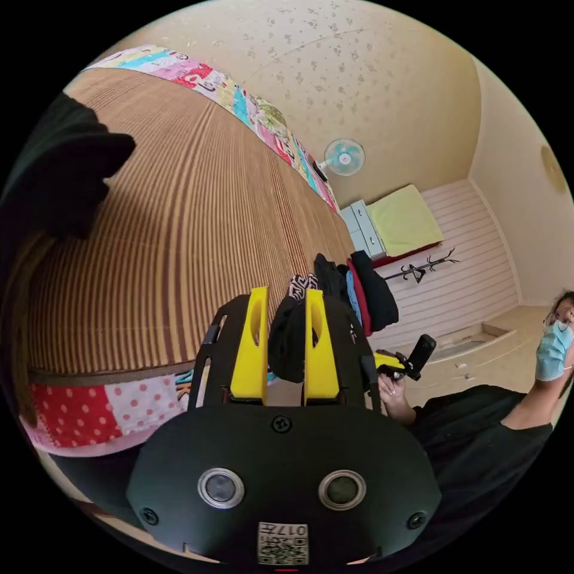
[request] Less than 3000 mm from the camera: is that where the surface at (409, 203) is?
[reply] yes
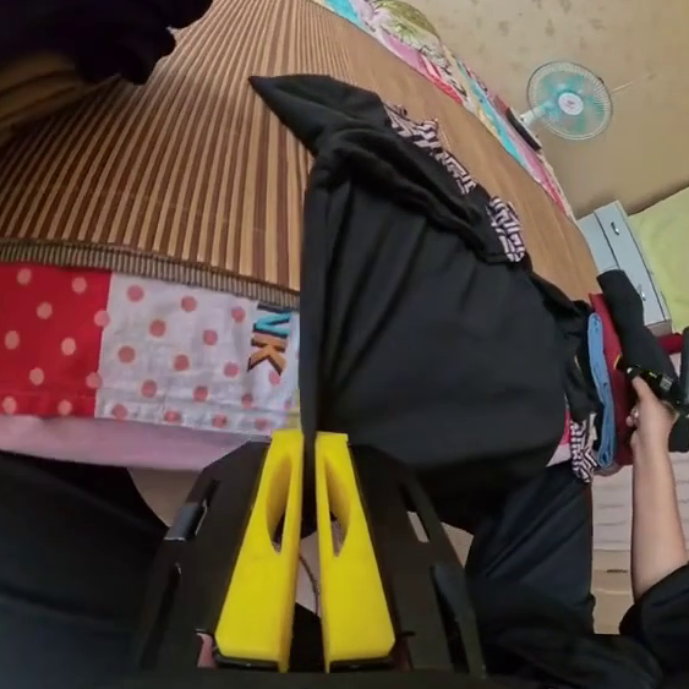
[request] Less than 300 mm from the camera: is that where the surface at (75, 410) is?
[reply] yes
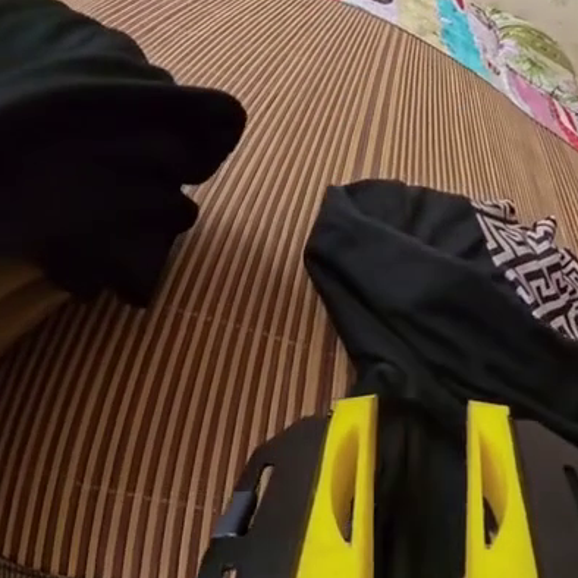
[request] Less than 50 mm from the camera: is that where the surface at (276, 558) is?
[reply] no
